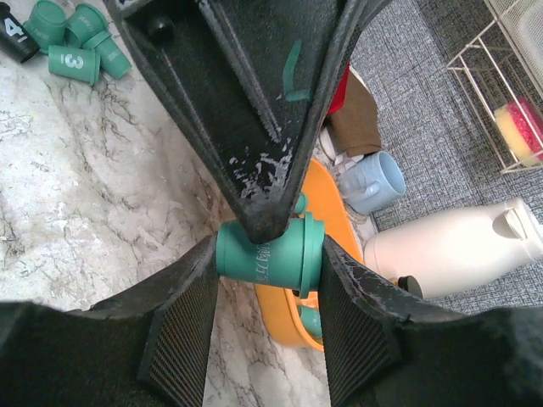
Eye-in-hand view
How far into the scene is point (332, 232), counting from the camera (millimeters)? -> I'd estimate 487 mm.
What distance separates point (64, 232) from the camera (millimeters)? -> I'd say 278 mm.
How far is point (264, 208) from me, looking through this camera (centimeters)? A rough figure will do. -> 11 cm, roughly.
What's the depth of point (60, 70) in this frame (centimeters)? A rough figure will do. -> 32 cm from the camera.
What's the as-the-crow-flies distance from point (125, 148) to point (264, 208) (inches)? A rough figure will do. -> I get 11 in.
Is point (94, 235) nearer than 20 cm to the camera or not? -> no
